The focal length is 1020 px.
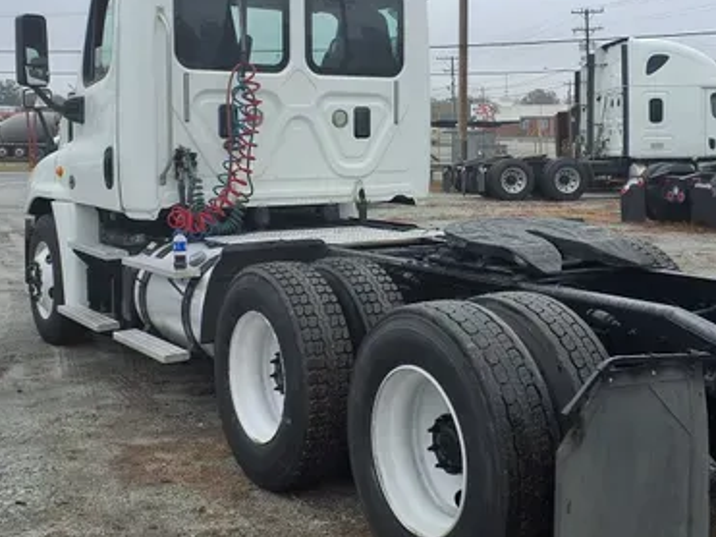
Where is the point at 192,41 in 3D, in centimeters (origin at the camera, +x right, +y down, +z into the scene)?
(-102, -139, 630)

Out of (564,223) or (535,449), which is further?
(564,223)

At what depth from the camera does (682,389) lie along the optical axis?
10.3 feet

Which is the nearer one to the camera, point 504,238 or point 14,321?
point 504,238

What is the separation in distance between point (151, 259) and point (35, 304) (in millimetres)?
2628

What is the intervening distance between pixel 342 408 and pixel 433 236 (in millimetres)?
2042

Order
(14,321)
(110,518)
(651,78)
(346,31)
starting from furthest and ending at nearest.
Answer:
(651,78) > (14,321) > (346,31) > (110,518)

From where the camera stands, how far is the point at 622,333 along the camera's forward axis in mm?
3934

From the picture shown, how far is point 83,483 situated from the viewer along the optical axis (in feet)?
16.4

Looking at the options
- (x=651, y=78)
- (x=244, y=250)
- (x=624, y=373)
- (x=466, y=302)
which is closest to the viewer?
(x=624, y=373)

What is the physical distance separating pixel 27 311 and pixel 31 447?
15.0ft

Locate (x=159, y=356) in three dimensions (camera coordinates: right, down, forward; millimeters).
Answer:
(-1101, 484, 5835)

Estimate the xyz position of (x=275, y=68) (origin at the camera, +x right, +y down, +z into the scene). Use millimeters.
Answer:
(-528, -1276, 6521)

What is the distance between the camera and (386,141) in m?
7.04

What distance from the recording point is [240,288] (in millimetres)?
5038

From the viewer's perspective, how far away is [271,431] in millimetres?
4962

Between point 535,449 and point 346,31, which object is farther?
point 346,31

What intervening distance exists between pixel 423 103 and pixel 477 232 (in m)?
2.45

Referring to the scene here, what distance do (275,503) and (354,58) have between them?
3241 mm

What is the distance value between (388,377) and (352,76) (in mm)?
3368

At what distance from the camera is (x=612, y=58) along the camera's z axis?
24.9 m

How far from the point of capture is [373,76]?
22.6 feet

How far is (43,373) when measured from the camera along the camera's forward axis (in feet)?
24.1
